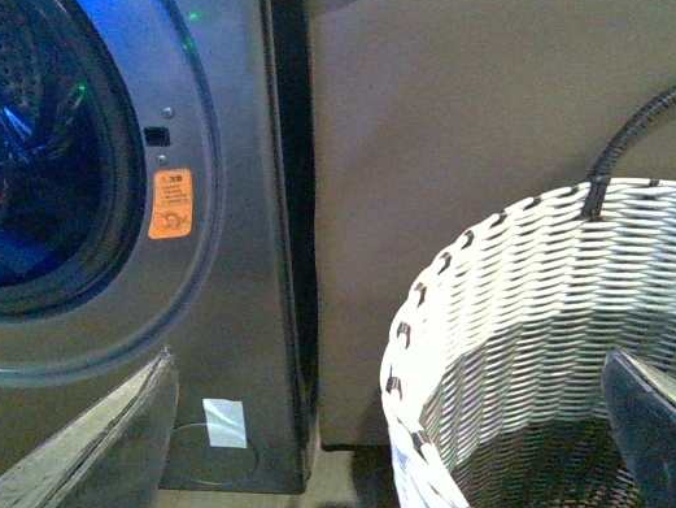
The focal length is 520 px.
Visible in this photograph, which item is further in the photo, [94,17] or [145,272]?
[145,272]

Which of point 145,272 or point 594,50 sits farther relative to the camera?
point 145,272

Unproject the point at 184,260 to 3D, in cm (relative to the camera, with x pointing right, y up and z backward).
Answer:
(-13.4, -0.6, -45.1)

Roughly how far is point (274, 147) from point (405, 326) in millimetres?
203

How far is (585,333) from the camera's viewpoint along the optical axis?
44.4 cm

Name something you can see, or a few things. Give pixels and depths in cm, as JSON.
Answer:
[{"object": "dark handle", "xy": [651, 109], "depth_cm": 34.9}]

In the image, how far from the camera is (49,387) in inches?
21.85

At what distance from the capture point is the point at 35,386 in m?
0.556

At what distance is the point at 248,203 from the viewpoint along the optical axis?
416 millimetres

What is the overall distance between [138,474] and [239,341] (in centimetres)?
40.8

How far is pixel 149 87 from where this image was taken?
14.79 inches

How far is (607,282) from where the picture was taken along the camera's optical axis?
41.6 cm

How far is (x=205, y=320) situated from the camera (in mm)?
481

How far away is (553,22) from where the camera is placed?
1.123ft

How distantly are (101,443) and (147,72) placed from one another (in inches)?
13.65

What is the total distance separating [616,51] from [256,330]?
0.363 metres

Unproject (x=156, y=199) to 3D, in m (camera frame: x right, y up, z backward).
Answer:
(-0.150, 0.045, -0.424)

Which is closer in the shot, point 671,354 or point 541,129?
point 541,129
